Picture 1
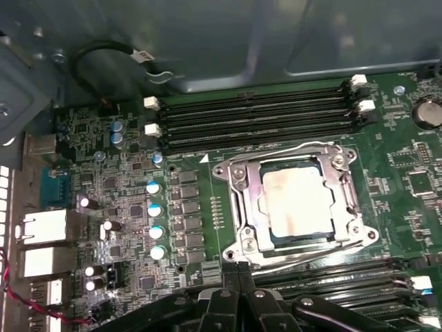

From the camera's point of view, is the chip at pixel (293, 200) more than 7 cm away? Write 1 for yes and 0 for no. 1
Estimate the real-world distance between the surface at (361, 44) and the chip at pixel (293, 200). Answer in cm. 11.3 cm
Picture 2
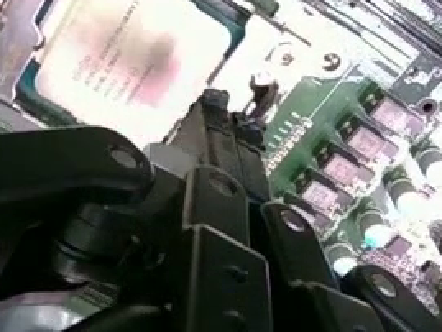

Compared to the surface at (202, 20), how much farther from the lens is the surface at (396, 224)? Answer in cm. 4.3 cm
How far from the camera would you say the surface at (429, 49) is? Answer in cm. 17.7 cm
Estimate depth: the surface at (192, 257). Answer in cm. 9.0 cm
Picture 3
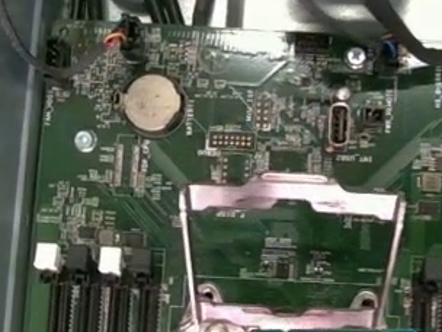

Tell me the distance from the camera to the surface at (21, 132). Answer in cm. 20.7 cm
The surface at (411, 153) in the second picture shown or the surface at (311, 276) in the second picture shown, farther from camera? The surface at (411, 153) in the second picture shown
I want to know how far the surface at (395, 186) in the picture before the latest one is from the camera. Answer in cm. 19.8 cm
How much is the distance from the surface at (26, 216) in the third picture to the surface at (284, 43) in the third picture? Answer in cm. 10.9 cm
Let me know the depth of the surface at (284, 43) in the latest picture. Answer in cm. 20.9 cm
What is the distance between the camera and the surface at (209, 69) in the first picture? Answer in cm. 18.8 cm
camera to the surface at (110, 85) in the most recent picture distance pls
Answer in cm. 21.4 cm
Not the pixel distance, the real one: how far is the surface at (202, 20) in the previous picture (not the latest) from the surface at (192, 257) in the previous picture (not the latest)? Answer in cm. 9.0 cm
